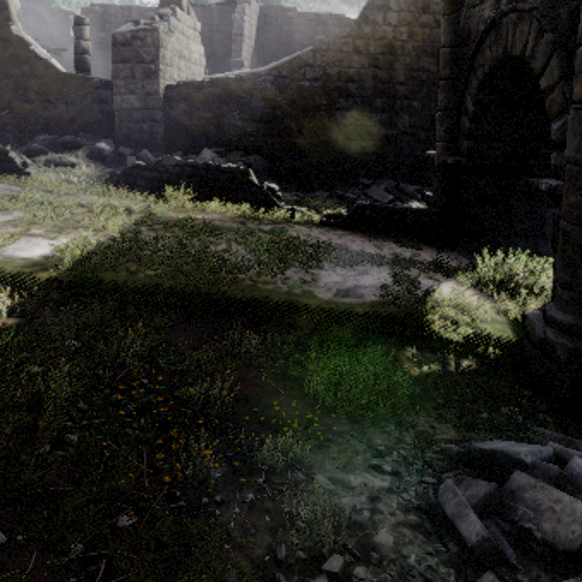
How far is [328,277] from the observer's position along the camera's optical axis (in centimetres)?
755

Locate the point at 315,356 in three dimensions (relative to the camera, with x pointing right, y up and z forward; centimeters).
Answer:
(27, -62, 578)

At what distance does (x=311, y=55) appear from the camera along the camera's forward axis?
49.3 feet

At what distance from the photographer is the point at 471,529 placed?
392 cm

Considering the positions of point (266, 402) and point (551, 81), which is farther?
point (551, 81)

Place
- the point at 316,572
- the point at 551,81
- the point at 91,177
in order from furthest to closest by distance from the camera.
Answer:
1. the point at 91,177
2. the point at 551,81
3. the point at 316,572

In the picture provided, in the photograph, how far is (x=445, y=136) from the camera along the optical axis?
10.5 meters

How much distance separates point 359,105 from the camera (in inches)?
602

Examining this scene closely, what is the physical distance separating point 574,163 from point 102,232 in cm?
629

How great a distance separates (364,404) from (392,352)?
0.89 metres

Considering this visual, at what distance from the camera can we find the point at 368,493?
437 centimetres

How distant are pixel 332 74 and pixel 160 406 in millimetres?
12612

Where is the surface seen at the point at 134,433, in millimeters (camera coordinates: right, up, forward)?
(-1141, -1021, 4563)

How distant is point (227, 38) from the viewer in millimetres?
33221

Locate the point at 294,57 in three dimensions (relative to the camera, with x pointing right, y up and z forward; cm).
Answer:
(8, 675, 1507)

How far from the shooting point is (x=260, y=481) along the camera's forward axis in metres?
4.19

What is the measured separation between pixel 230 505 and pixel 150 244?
4.58 metres

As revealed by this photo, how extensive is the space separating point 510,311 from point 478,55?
473 cm

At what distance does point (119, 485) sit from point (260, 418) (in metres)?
1.35

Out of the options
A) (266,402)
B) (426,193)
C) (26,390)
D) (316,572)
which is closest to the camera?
(316,572)

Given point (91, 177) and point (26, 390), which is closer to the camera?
point (26, 390)

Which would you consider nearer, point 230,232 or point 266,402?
point 266,402

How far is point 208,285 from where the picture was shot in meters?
6.82
